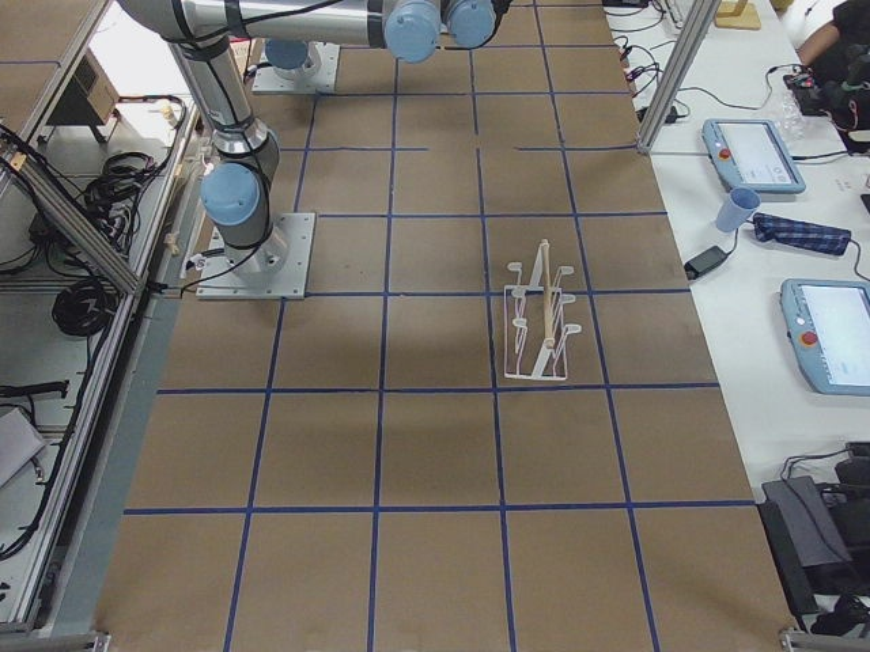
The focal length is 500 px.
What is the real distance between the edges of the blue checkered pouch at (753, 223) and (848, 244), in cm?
23.5
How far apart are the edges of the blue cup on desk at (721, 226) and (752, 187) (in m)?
0.127
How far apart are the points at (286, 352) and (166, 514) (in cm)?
38.0
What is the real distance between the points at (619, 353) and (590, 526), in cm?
36.9
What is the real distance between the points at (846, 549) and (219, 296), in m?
1.342
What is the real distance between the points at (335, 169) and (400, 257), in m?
0.357
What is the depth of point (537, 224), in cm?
128.0
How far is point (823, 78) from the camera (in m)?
1.782
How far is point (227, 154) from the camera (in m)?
1.066
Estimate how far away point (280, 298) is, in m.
1.178
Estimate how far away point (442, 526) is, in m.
0.930
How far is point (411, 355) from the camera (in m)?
1.105
